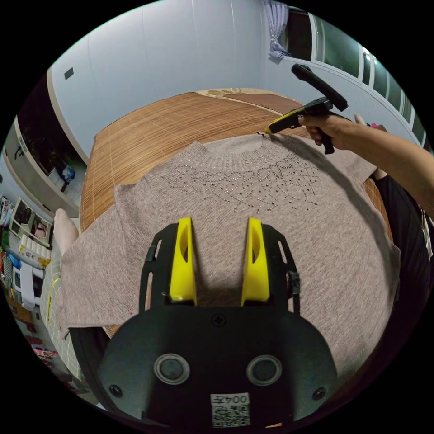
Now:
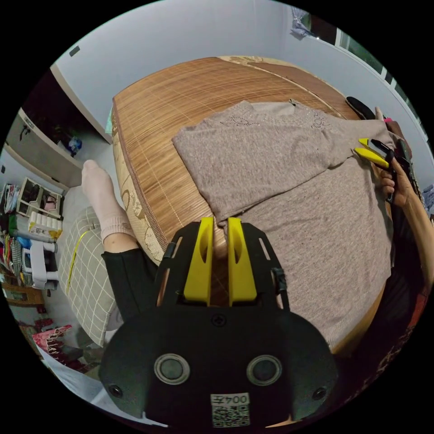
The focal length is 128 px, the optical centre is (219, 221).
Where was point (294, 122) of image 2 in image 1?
[261, 157]
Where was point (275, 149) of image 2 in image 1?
[225, 204]
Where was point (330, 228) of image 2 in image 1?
[307, 307]
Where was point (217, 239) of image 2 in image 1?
hidden
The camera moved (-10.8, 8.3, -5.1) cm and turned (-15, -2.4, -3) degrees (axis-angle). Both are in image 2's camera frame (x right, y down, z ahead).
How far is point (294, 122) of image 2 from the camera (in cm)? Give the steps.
In image 1: (261, 157)
Lens distortion: too large to triangulate
Depth ≈ 28.2 cm
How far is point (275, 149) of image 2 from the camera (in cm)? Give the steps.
In image 1: (225, 204)
Lens distortion: too large to triangulate
Depth ≈ 25.6 cm
